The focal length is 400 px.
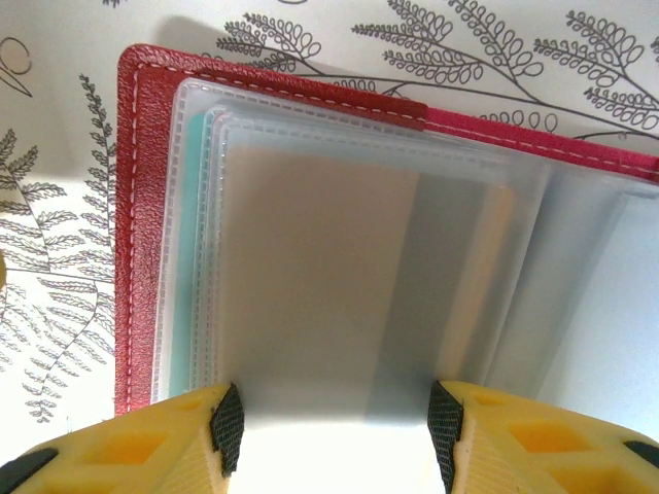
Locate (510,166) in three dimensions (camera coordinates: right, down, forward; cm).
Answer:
(3.4, -1.5, 7.7)

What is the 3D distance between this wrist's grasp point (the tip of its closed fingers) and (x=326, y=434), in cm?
1.1

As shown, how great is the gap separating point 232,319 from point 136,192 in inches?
1.38

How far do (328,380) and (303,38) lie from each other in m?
0.072

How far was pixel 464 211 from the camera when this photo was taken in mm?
79

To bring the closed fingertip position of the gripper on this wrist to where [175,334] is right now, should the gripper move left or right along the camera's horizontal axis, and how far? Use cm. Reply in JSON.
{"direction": "left", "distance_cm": 3.9}

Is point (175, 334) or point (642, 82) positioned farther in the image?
point (175, 334)

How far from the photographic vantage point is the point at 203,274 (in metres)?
0.087

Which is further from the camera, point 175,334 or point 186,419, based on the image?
point 175,334

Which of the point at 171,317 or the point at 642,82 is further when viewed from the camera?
the point at 171,317

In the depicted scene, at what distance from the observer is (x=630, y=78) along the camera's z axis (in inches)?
2.90

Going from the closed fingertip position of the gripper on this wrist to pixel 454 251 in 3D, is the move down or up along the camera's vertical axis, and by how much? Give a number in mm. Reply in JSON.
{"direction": "up", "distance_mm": 35}

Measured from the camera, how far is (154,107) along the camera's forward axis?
0.268ft

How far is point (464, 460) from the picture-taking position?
73 millimetres

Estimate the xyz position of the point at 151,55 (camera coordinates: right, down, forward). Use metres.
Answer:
(-0.037, -0.039, 0.081)

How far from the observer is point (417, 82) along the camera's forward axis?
0.078 meters

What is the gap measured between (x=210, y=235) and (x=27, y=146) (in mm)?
51

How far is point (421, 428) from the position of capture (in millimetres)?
96

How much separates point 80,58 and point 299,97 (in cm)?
4.9

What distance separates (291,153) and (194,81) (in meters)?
0.025

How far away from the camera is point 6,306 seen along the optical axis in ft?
0.351

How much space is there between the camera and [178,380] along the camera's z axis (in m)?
0.099

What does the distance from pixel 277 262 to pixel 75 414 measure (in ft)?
0.279

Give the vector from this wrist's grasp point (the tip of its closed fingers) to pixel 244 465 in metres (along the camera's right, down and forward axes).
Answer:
(-0.024, 0.020, 0.009)

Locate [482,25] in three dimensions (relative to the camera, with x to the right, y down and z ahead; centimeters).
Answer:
(2.8, -4.1, 7.4)
